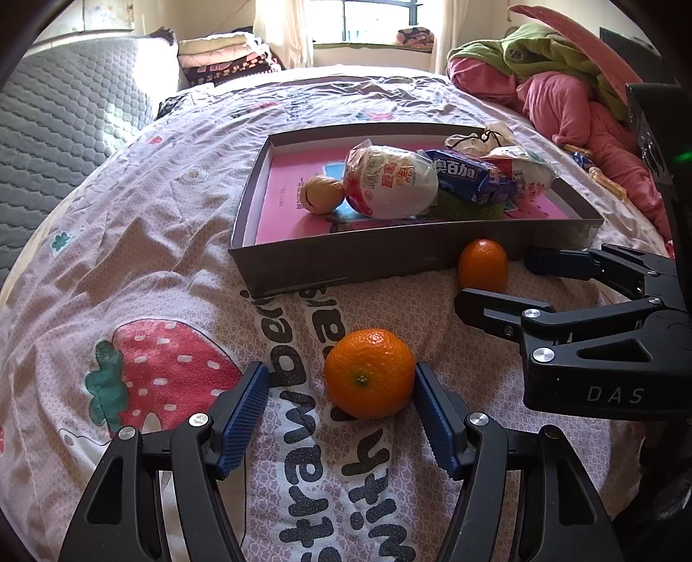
The distance between the lens and pixel column 439, row 364 is 124 mm.
The camera is separated from pixel column 319, row 81 by 632 mm.
A straight line from pixel column 411, row 464 to pixel column 510, row 214 would be 209 mm long.
Comparing pixel column 535, row 144 and pixel column 474, row 455, the smaller distance from the camera belongs to pixel column 474, row 455.
